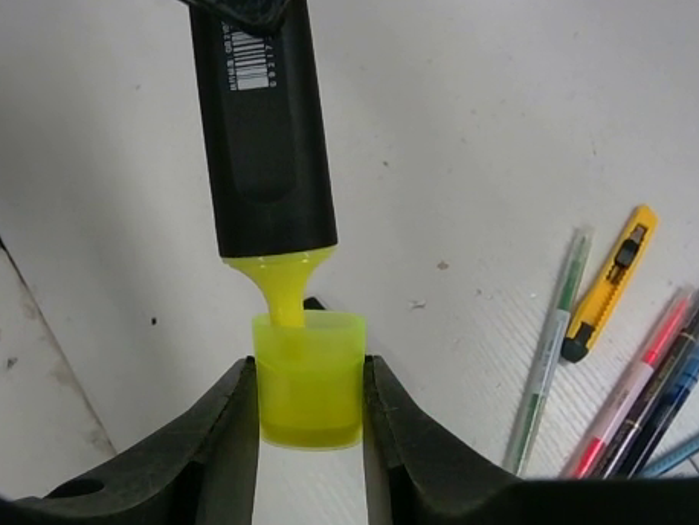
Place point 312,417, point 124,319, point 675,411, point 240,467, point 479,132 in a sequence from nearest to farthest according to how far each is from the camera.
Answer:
point 240,467, point 312,417, point 675,411, point 124,319, point 479,132

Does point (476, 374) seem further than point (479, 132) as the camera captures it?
No

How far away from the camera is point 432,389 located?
1.063 feet

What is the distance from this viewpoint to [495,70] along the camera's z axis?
37.9 centimetres

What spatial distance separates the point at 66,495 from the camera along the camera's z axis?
0.07m

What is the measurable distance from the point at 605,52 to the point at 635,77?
0.079ft

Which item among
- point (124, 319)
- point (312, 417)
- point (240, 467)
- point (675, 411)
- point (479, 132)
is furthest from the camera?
point (479, 132)

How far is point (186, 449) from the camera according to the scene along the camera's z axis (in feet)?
0.29

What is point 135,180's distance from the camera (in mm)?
362

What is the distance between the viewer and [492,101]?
373 millimetres

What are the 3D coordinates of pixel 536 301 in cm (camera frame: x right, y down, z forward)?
(10.4, 2.2, 33.7)

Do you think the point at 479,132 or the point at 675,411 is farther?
the point at 479,132

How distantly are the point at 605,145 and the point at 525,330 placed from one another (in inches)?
4.86

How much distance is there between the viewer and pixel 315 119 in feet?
0.43

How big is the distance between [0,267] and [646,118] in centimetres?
39.3

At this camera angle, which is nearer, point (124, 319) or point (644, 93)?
point (124, 319)

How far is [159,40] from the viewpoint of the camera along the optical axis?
390 millimetres

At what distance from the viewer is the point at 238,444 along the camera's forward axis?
103mm

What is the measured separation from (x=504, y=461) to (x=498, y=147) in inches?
7.10

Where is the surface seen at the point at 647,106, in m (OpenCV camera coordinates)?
(0.180, -0.094, 0.370)

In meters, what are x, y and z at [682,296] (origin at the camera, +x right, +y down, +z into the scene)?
(0.184, 0.019, 0.336)

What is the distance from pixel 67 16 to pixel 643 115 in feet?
1.21

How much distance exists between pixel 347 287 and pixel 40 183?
198 millimetres
